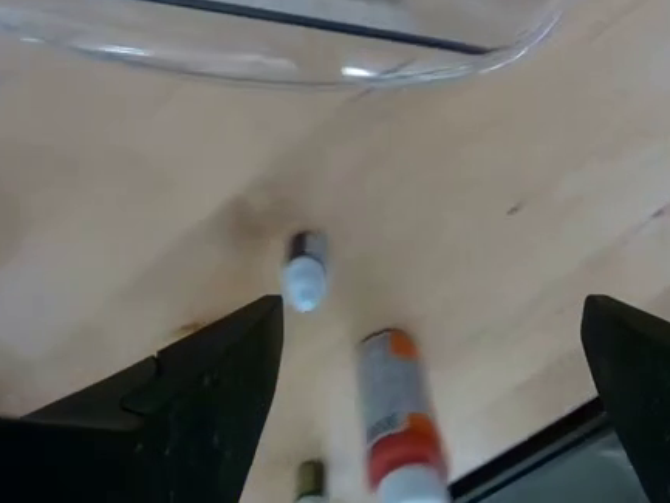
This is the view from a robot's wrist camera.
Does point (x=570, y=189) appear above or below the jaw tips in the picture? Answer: In the picture, point (x=570, y=189) is above the jaw tips.
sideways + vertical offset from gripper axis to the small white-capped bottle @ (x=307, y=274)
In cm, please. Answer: Move 4 centimeters left and 4 centimeters down.
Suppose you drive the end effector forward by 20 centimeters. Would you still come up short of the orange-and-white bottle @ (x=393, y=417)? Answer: No.
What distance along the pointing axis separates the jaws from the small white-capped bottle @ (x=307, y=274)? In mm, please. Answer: About 97 millimeters.
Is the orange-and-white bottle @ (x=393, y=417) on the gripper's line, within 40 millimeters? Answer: No.
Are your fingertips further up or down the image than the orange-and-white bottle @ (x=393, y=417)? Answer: In the image, the fingertips appear further up.
